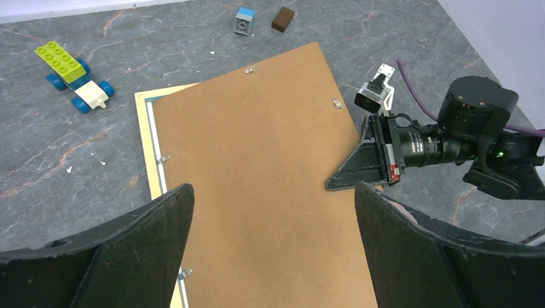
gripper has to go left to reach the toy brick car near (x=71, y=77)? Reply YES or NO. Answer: YES
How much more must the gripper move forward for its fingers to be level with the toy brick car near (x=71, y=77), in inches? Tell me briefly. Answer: 11.1 inches in the pointing direction.
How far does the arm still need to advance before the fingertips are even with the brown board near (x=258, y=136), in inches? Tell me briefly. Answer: Roughly 8.6 inches ahead of the tips.
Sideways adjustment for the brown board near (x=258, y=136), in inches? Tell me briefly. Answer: Maybe 1.0 inches to the left.
